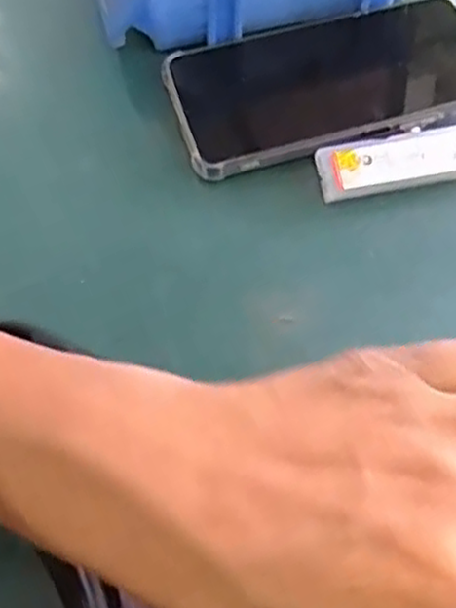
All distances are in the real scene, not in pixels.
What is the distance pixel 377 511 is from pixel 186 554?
0.147 ft

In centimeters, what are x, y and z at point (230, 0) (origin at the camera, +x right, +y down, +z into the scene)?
(0.2, -15.6, 37.6)

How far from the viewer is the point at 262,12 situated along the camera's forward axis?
15.40 inches

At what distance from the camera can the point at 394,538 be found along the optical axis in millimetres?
172

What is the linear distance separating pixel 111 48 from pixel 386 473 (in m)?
0.281

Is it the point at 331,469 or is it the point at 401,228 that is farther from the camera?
the point at 401,228

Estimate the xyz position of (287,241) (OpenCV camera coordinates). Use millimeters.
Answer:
(30, -31, 363)

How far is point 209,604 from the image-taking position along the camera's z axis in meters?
0.175

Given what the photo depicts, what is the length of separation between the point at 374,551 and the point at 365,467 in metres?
0.019

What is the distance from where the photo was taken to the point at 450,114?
0.375 m

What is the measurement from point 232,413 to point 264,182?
0.201 m

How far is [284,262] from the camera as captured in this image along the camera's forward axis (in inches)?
14.13

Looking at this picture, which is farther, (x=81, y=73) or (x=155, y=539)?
(x=81, y=73)

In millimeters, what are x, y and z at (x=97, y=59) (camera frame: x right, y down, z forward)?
(-67, -127, 387)

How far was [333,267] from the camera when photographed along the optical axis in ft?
1.169

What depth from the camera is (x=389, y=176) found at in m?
0.358

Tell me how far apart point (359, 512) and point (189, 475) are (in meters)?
0.040

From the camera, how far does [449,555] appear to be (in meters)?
0.174

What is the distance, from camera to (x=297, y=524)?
6.82 inches

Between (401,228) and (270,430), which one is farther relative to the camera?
(401,228)

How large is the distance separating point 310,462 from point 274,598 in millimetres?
31
